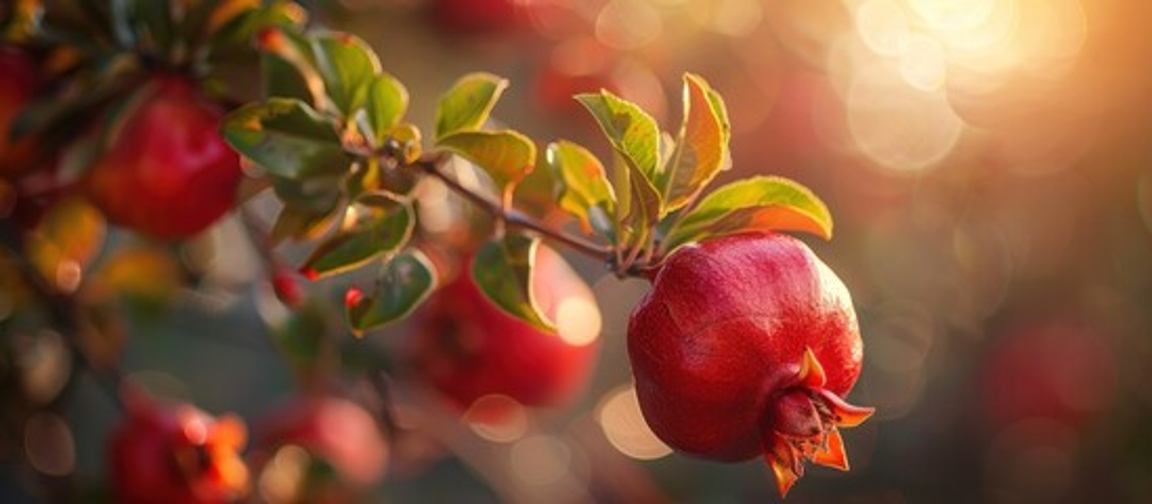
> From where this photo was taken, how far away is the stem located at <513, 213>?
78.6 cm.
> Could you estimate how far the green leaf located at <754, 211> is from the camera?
72.6 cm.
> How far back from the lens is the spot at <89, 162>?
84.6 cm.
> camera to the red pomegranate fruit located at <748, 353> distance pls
67.4 cm.
